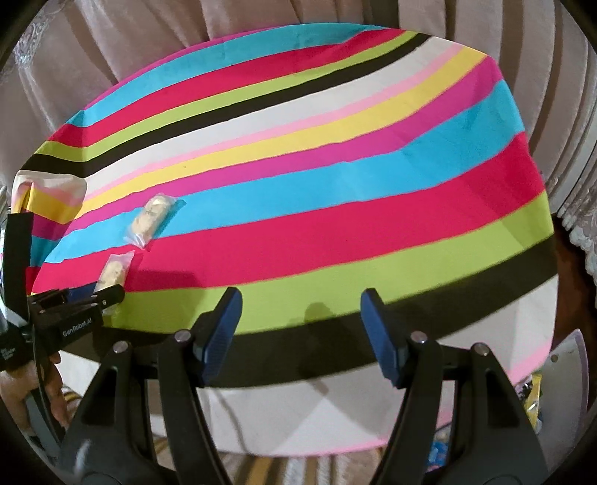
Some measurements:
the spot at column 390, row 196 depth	22.7 cm.
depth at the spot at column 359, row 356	14.4 cm.
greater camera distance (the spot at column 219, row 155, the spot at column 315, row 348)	The spot at column 219, row 155.
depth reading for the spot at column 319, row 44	35.3 cm.
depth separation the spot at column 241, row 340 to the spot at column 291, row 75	20.5 cm.
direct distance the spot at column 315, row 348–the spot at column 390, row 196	16.6 cm.
